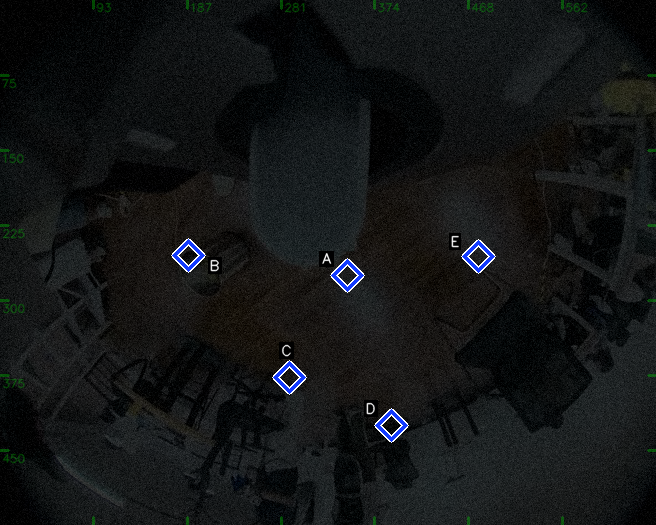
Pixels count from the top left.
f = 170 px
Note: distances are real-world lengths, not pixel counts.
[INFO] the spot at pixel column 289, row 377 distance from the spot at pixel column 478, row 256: 1.81 m
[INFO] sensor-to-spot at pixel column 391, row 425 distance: 1.83 m
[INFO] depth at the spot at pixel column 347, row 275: 0.93 m
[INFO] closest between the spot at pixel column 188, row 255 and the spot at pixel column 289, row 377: the spot at pixel column 188, row 255
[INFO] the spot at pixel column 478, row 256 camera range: 0.86 m
